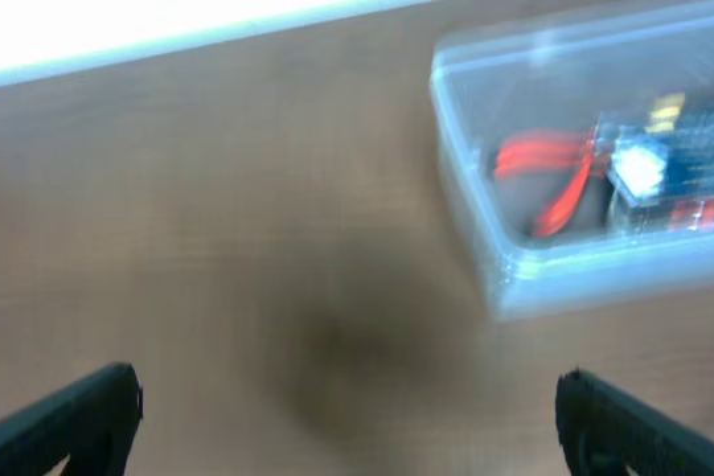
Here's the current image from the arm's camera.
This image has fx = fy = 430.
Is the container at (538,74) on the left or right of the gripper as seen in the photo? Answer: Right
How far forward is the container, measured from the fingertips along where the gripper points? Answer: 28.8 cm
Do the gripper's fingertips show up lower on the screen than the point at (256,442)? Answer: No
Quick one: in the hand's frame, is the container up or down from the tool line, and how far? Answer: Up by 4.0 cm
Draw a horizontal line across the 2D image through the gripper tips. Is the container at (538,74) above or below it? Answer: Above
